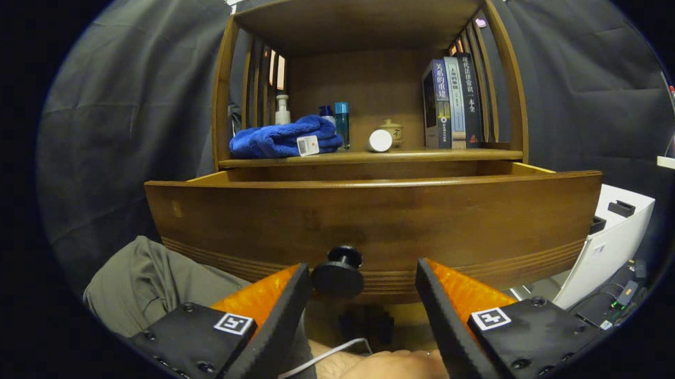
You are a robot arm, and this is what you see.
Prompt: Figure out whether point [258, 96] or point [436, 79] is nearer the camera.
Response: point [436, 79]

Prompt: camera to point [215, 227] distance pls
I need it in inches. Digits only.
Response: 7.9

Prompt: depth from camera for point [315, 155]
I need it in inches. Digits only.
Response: 15.1

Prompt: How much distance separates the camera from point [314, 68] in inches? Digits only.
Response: 25.8

